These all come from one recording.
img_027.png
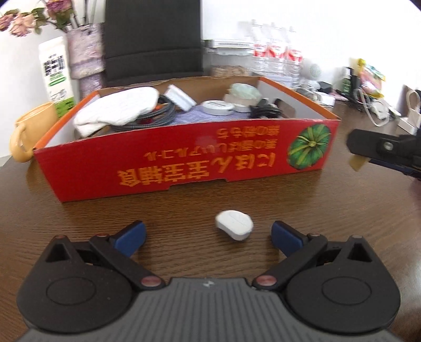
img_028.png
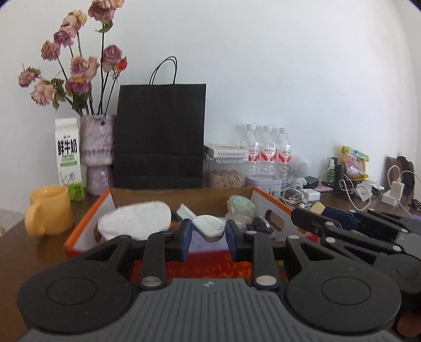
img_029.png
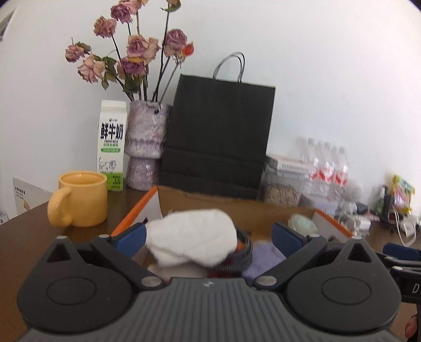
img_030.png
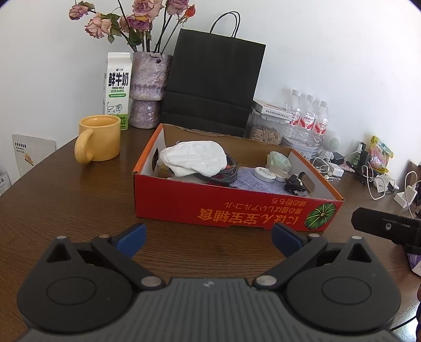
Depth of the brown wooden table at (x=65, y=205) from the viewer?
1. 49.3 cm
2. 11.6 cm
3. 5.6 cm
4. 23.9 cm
4

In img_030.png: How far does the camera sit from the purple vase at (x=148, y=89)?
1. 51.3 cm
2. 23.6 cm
1

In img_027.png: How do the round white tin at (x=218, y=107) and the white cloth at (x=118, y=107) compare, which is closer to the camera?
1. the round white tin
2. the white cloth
2

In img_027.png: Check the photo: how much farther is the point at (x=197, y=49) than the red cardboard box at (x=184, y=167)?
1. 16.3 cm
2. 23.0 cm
2

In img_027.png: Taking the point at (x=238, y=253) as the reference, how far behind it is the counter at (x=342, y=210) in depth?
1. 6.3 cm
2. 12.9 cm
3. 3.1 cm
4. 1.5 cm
3

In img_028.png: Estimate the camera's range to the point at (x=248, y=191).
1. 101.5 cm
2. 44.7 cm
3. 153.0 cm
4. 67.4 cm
2

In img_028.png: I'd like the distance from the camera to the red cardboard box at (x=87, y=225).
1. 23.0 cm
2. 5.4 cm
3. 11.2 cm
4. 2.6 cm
1

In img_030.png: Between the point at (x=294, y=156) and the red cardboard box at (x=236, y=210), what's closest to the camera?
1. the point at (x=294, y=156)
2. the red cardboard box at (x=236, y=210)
2

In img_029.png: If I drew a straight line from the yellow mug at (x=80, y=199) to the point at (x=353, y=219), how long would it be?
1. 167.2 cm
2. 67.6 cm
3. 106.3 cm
2

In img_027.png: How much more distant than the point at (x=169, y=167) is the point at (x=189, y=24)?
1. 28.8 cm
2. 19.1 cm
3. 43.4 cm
2

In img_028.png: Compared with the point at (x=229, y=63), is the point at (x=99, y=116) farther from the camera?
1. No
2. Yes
1

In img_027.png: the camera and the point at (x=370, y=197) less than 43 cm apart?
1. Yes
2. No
1

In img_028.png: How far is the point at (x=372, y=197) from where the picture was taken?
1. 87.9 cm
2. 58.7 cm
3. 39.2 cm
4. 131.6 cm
2

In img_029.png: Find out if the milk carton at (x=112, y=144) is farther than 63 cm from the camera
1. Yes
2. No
2

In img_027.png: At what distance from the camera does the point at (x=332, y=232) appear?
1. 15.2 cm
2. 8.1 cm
1

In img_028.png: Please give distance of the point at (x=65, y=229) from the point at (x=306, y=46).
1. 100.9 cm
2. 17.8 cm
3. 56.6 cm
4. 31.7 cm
1

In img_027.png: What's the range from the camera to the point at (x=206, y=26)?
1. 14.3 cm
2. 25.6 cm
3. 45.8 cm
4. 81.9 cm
3

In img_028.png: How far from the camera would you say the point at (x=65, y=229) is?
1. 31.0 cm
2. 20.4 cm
1

